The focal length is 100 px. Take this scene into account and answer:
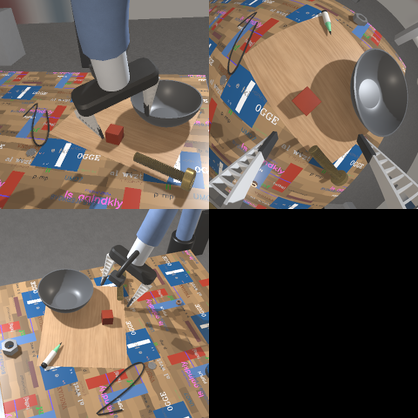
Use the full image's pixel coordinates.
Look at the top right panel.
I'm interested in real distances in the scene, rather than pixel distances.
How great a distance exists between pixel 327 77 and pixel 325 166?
0.542 feet

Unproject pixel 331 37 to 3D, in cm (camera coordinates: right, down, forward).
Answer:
(3.9, -15.0, 17.5)

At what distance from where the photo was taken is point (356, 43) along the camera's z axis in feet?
0.61

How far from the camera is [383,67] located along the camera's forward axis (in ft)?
0.54

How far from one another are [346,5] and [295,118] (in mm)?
2443

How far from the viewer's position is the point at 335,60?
0.581ft

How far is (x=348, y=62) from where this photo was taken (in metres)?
0.18

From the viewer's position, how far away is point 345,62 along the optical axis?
0.18 meters

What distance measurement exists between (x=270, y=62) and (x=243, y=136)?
154mm

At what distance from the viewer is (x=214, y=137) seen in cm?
13.6

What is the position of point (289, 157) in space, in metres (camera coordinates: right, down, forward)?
(-0.048, 0.104, 0.166)

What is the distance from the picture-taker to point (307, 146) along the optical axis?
17.1 cm

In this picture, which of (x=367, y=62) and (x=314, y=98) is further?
(x=367, y=62)

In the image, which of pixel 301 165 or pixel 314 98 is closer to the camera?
pixel 314 98

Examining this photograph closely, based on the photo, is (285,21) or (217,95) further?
(285,21)

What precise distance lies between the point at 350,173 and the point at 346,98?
0.632ft

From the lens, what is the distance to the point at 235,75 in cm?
14.6
